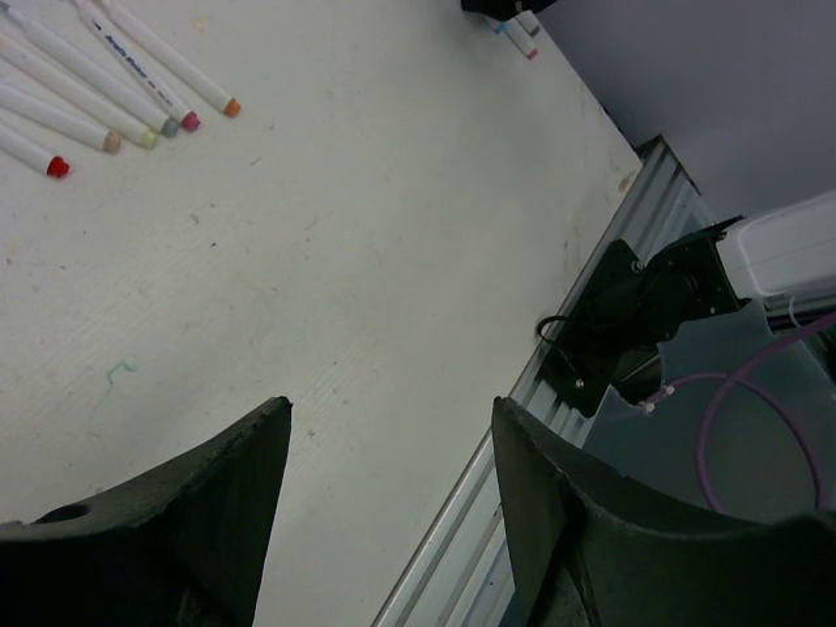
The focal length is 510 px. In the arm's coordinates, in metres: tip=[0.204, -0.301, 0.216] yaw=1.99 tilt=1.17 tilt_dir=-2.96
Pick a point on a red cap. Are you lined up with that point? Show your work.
Red cap: at (59, 166)
Where the gripper would land if lowered straight down: (247, 429)
Gap right in the picture ≈ -0.122 m
Gap up in the picture ≈ 0.144 m
Picture right, in the arm's axes = (cos(yaw), sin(yaw)) = (cos(1.99), sin(1.99)) = (-0.407, 0.913)
Picture up, in the arm's axes = (-sin(yaw), cos(yaw)) = (-0.913, -0.407)
Move = gap right × picture right + gap up × picture up = -0.122 × (-0.407, 0.913) + 0.144 × (-0.913, -0.407) = (-0.082, -0.170) m
Target = tip + move = (0.204, -0.301) + (-0.082, -0.170) = (0.122, -0.471) m
Distance to move = √((-0.082)² + (-0.170)²) = 0.189 m
Lined up (within 0.02 m)? 0.189 ≥ 0.02, so no
